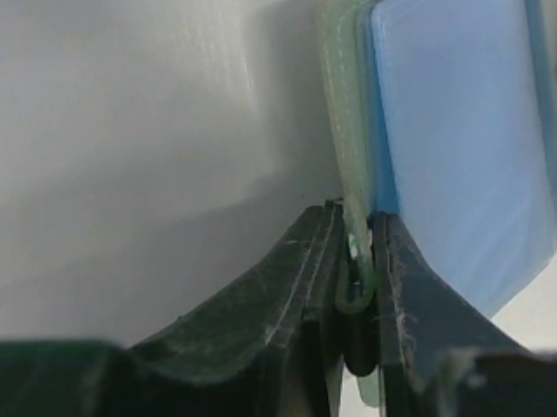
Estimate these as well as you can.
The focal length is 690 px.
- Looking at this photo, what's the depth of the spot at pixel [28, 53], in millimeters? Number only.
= 126
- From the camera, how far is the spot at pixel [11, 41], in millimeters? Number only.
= 125
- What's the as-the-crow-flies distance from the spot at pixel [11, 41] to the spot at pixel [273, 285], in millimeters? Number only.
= 66
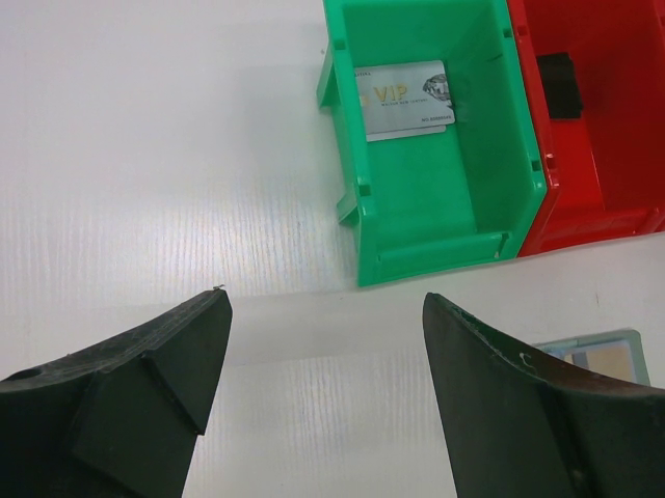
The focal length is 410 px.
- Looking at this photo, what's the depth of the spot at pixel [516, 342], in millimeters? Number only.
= 94
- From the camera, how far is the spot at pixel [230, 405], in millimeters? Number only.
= 285
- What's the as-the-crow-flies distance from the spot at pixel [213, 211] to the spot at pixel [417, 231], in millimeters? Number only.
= 154
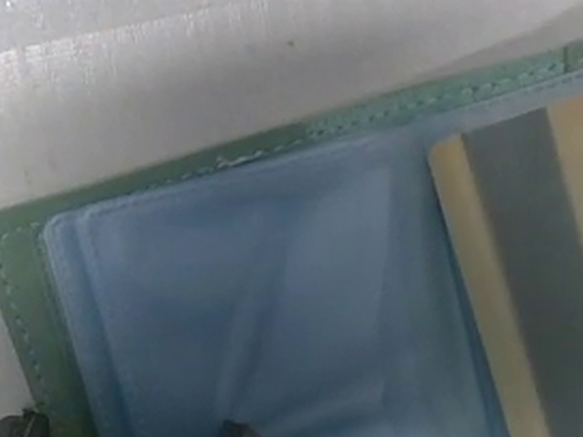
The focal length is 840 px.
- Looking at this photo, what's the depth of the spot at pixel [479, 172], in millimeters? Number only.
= 149
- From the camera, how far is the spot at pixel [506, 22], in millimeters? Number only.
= 153
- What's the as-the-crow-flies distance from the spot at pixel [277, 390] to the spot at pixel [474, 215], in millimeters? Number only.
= 45
